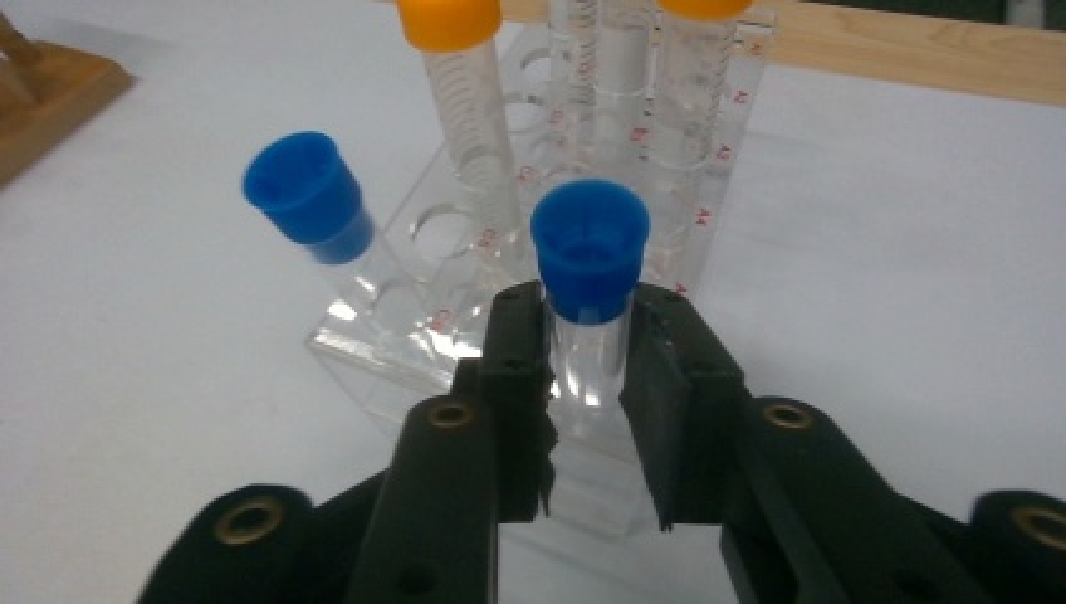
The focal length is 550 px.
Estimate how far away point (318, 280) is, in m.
0.22
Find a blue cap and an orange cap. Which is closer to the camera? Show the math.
Blue cap: at (589, 217), depth ≈ 7.5 cm
Orange cap: at (448, 26), depth ≈ 10.7 cm
Depths: 7.5 < 10.7
Closer to the camera: blue cap
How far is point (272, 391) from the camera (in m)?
0.20
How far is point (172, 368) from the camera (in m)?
0.21
